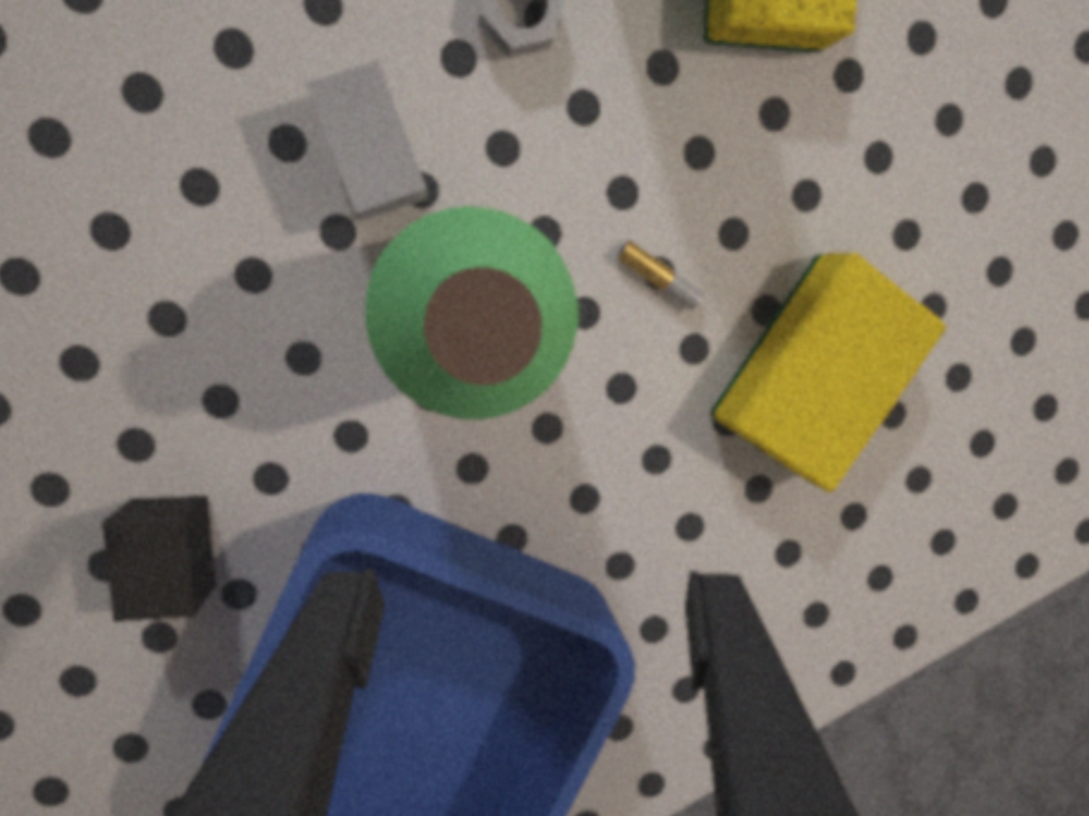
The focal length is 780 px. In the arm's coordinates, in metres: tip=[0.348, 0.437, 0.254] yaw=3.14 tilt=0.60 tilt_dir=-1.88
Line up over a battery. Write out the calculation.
Battery: pixel (659, 273)
Where the gripper would land if lowered straight down: (468, 384)
Error right in the picture ≈ 0.088 m
Error up in the picture ≈ 0.050 m
Picture right, in the arm's axes = (cos(yaw), sin(yaw)) = (cos(3.14), sin(3.14)) = (-1.000, 0.002)
Picture up, in the arm's axes = (-sin(yaw), cos(yaw)) = (-0.002, -1.000)
Move = error right × picture right + error up × picture up = 0.088 × (-1.000, 0.002) + 0.050 × (-0.002, -1.000) = (-0.088, -0.050) m
Goal = tip + move = (0.348, 0.437) + (-0.088, -0.050) = (0.260, 0.387) m
Length of the move = √((-0.088)² + (-0.050)²) = 0.101 m
Already lined up (within 0.02 m)? 0.101 ≥ 0.02, so no
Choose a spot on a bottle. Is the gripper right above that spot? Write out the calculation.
Bottle: pixel (470, 312)
Where the gripper would land if lowered straight down: (468, 384)
Error right in the picture ≈ -0.005 m
Error up in the picture ≈ 0.042 m
Picture right, in the arm's axes = (cos(yaw), sin(yaw)) = (cos(3.14), sin(3.14)) = (-1.000, 0.002)
Picture up, in the arm's axes = (-sin(yaw), cos(yaw)) = (-0.002, -1.000)
Move = error right × picture right + error up × picture up = -0.005 × (-1.000, 0.002) + 0.042 × (-0.002, -1.000) = (0.005, -0.042) m
Goal = tip + move = (0.348, 0.437) + (0.005, -0.042) = (0.353, 0.395) m
Length of the move = √(0.005² + (-0.042)²) = 0.042 m
Lined up (within 0.02 m)? 0.042 ≥ 0.02, so no
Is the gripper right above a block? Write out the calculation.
Block: pixel (367, 139)
Where the gripper would land if lowered straight down: (468, 384)
Error right in the picture ≈ -0.037 m
Error up in the picture ≈ 0.101 m
Picture right, in the arm's axes = (cos(yaw), sin(yaw)) = (cos(3.14), sin(3.14)) = (-1.000, 0.002)
Picture up, in the arm's axes = (-sin(yaw), cos(yaw)) = (-0.002, -1.000)
Move = error right × picture right + error up × picture up = -0.037 × (-1.000, 0.002) + 0.101 × (-0.002, -1.000) = (0.037, -0.101) m
Goal = tip + move = (0.348, 0.437) + (0.037, -0.101) = (0.385, 0.336) m
Length of the move = √(0.037² + (-0.101)²) = 0.108 m
Lined up (within 0.02 m)? 0.108 ≥ 0.02, so no
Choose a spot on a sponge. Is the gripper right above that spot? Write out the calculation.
Sponge: pixel (829, 367)
Where the gripper would land if lowered straight down: (468, 384)
Error right in the picture ≈ 0.162 m
Error up in the picture ≈ 0.008 m
Picture right, in the arm's axes = (cos(yaw), sin(yaw)) = (cos(3.14), sin(3.14)) = (-1.000, 0.002)
Picture up, in the arm's axes = (-sin(yaw), cos(yaw)) = (-0.002, -1.000)
Move = error right × picture right + error up × picture up = 0.162 × (-1.000, 0.002) + 0.008 × (-0.002, -1.000) = (-0.162, -0.008) m
Goal = tip + move = (0.348, 0.437) + (-0.162, -0.008) = (0.186, 0.429) m
Length of the move = √((-0.162)² + (-0.008)²) = 0.162 m
Lined up (within 0.02 m)? 0.162 ≥ 0.02, so no
